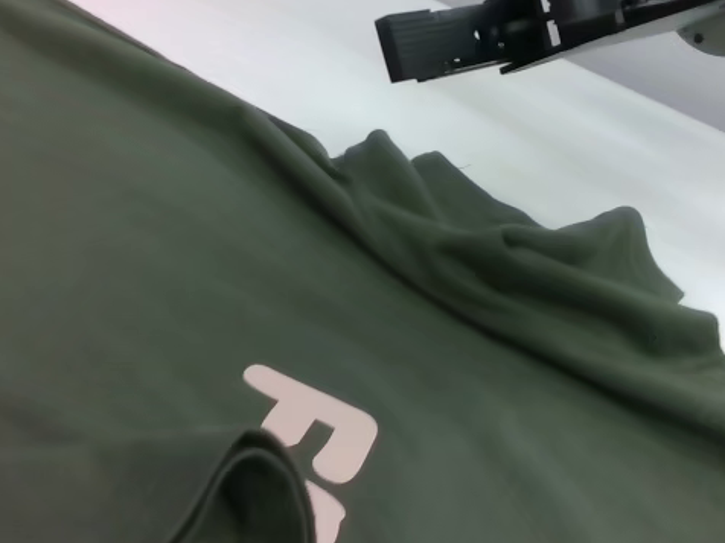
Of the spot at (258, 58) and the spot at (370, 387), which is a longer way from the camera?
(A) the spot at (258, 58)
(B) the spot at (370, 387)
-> A
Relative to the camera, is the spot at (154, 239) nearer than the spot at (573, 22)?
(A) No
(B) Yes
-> A
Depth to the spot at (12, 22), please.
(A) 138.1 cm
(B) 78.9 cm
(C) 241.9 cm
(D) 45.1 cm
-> D
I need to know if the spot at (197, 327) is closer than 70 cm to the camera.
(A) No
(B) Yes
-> B
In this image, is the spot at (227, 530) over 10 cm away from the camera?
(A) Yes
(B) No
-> A
